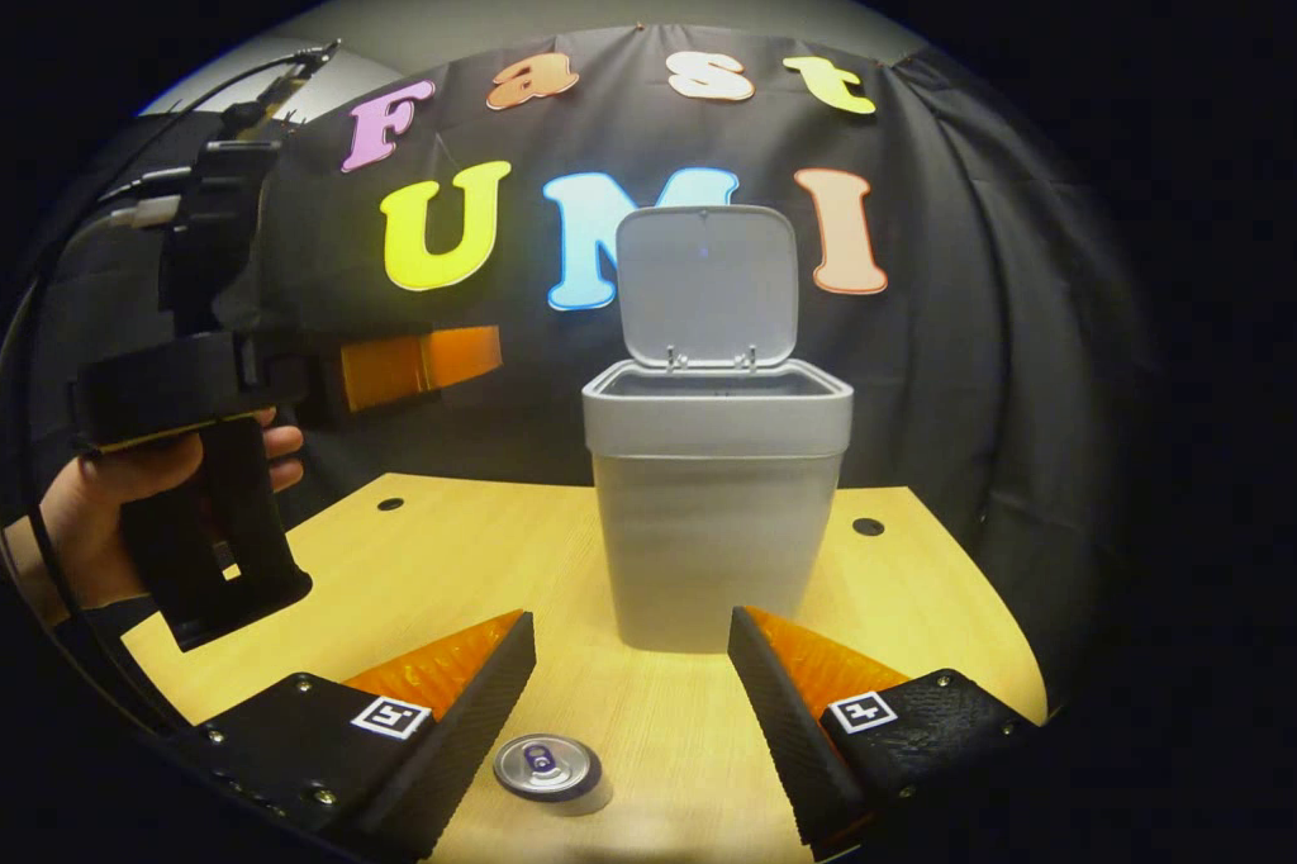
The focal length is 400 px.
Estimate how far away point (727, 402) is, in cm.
24.8
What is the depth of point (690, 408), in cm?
25.3
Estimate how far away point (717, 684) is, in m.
0.288
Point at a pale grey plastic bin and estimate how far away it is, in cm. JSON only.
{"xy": [714, 418], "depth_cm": 25.3}
